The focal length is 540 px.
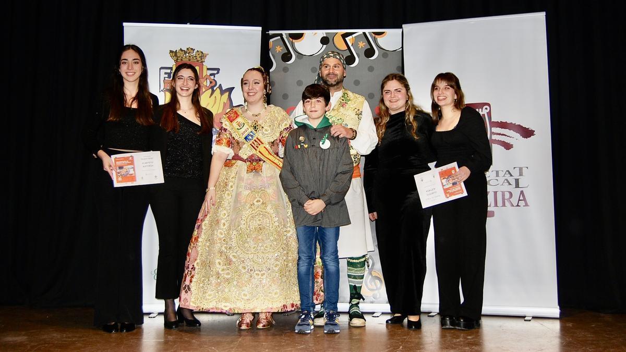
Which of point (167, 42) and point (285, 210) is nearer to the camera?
point (285, 210)

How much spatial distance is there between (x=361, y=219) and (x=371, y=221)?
1.72 ft

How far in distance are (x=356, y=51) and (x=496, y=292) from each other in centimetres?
203

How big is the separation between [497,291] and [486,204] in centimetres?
87

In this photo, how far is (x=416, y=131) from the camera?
3.29 metres

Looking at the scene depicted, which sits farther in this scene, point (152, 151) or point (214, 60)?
point (214, 60)

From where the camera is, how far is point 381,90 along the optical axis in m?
3.58

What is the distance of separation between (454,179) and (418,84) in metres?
1.09

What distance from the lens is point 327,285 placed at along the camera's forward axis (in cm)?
317

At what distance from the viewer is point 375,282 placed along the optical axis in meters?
3.94

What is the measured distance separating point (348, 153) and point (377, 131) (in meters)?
0.38

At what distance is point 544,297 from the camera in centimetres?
369

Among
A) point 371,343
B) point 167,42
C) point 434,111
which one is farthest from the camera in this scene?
point 167,42

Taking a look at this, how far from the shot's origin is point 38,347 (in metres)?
2.82

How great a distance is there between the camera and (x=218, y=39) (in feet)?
13.5

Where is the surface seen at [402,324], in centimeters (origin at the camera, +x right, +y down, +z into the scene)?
(56, 94, 339)

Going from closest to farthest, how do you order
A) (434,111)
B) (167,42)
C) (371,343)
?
1. (371,343)
2. (434,111)
3. (167,42)

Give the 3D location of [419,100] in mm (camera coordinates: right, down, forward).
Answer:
(790, -556, 3971)

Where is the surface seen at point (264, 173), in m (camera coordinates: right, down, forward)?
(-0.29, -0.02, 3.21)

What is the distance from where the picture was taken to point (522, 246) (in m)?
3.75

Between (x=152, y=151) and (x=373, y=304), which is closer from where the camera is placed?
(x=152, y=151)

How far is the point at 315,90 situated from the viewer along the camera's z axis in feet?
10.2

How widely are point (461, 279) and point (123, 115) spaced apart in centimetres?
227
